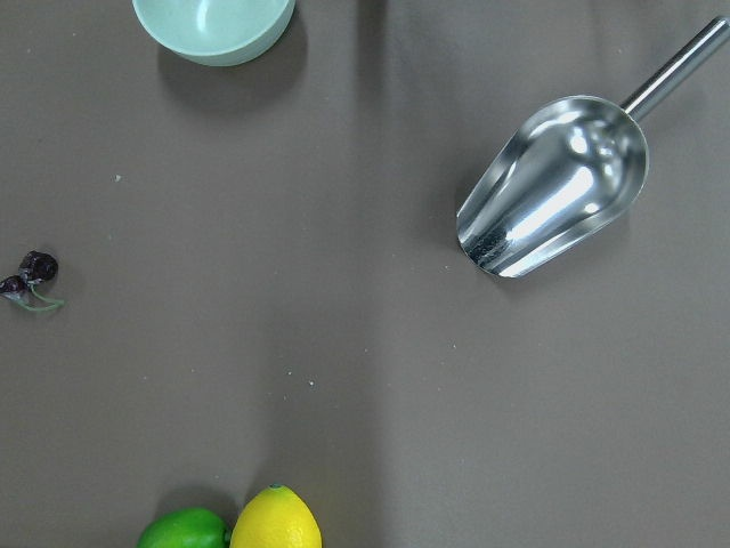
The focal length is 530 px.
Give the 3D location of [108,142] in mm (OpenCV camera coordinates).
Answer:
(-230, -116, 469)

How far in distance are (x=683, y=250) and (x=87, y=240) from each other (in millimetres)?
494

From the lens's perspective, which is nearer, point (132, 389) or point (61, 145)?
point (132, 389)

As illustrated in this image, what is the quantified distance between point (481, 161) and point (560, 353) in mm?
166

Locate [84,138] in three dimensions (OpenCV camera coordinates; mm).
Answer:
(-253, -120, 472)

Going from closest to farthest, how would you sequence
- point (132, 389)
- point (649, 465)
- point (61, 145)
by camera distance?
1. point (649, 465)
2. point (132, 389)
3. point (61, 145)

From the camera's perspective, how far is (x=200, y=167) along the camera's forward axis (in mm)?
458

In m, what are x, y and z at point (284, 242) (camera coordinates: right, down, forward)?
(-0.069, -0.025, 0.443)

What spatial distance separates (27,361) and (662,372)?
521mm

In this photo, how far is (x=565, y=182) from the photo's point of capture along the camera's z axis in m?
0.404

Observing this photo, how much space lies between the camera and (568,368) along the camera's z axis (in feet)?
1.344

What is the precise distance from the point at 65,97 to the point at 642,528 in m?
0.600

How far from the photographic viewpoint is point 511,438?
1.339 ft

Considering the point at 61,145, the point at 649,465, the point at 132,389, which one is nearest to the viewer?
the point at 649,465

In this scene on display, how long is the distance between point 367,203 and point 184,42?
0.210m

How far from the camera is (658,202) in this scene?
0.416m

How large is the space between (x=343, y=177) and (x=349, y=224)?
40mm

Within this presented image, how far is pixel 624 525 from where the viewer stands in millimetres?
394

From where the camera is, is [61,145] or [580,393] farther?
[61,145]

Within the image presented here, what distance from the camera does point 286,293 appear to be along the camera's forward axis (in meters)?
0.438

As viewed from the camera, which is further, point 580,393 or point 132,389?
point 132,389

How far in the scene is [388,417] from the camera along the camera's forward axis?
0.419m

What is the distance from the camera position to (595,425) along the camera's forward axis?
1.323 feet
